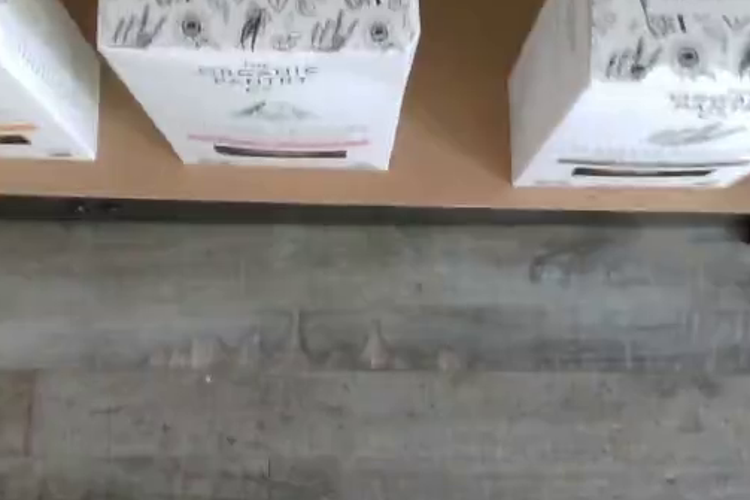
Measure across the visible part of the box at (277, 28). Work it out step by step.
True size ~ 12.1 cm
Opposite edges: (100, 27), (418, 30)
Size in pixels = sqrt((418 - 100)**2 + (30 - 27)**2) = 318 px
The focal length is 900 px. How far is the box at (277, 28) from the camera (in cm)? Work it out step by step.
Distance = focal length * true size / size in pixels = 900 * 12.1 / 318 = 34.2 cm
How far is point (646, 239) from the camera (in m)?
0.58
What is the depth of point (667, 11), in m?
0.34
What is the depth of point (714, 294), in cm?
57.7
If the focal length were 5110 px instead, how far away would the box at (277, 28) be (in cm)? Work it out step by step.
Distance = focal length * true size / size in pixels = 5110 * 12.1 / 318 = 194.4 cm
